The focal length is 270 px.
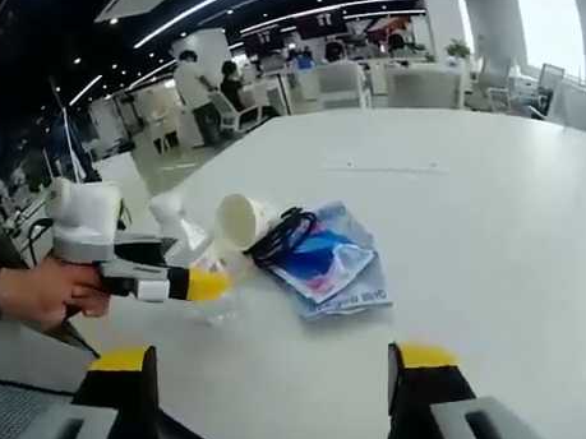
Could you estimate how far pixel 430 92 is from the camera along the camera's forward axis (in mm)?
1207

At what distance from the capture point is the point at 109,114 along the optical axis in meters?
4.722

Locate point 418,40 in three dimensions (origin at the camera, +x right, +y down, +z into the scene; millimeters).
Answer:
(2559, -3576, 4072)

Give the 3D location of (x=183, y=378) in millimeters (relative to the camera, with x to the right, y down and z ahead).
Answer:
(-125, 185, 255)

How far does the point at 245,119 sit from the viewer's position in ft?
9.816

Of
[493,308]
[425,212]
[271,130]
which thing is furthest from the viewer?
[271,130]

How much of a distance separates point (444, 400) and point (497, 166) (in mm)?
626

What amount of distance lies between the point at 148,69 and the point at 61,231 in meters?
6.547

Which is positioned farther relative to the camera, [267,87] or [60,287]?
[267,87]

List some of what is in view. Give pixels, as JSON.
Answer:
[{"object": "desk", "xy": [522, 264]}]

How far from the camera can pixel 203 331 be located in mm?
313

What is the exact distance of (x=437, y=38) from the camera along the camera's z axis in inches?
150.64

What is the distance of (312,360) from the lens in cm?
25.5

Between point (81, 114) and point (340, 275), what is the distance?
6570 mm

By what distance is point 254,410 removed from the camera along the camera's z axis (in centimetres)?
21.5

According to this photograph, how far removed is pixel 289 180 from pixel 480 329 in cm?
49.8

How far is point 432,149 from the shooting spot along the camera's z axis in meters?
0.611

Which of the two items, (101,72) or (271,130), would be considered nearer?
(271,130)
